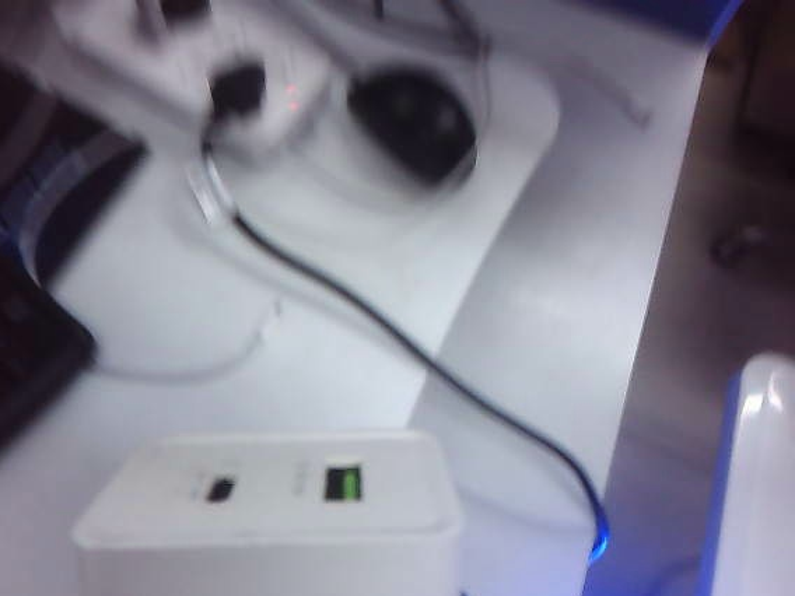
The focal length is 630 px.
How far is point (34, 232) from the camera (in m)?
0.402
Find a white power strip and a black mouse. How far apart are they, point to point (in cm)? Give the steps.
White power strip: pixel (171, 66), depth ≈ 44.1 cm
Black mouse: pixel (407, 108), depth ≈ 43.6 cm
Offset across the image ≈ 16.6 cm
Depth offset = 44.1 − 43.6 = 0.5 cm
Distance = √(offset across the image² + depth offset²) = √(16.6² + 0.5²) = 16.6 cm
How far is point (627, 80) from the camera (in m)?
0.582
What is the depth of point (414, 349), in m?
0.403
